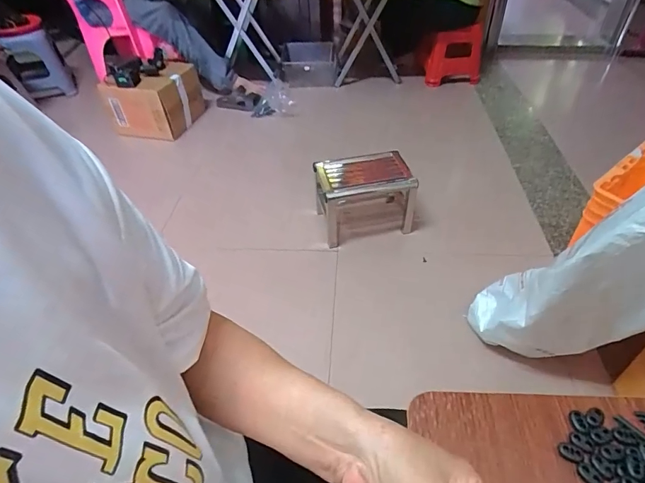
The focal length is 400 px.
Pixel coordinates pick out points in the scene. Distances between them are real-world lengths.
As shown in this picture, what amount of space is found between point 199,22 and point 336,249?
1.51 m

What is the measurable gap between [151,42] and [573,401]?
2.27 m

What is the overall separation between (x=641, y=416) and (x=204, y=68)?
2.30 metres

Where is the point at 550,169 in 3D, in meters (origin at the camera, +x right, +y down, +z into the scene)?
(0.972, -0.305, 1.629)

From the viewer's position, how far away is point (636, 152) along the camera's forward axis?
1.12 meters

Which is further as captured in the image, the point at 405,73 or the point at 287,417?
the point at 405,73

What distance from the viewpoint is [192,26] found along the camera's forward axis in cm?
208.3

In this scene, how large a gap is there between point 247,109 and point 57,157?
1934mm

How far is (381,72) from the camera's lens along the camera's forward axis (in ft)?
7.32

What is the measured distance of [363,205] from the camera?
1429 millimetres

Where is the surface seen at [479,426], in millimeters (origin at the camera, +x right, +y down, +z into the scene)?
(154, 182, 381)

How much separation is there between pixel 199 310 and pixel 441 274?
1.00 meters

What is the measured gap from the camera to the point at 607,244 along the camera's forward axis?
0.60 m

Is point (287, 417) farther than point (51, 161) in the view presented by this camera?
Yes

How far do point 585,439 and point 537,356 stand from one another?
2.121 feet

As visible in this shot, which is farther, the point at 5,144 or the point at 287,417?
the point at 287,417

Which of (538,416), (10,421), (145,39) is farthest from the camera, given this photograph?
(145,39)

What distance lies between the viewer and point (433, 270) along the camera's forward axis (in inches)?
48.66

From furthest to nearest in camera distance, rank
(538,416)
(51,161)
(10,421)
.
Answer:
1. (538,416)
2. (51,161)
3. (10,421)

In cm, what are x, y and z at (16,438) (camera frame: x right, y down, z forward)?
(-12.4, 8.1, 17.5)

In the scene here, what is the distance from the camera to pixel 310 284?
52.22 inches

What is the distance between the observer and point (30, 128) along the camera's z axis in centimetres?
20.4

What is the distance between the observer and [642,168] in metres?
1.11
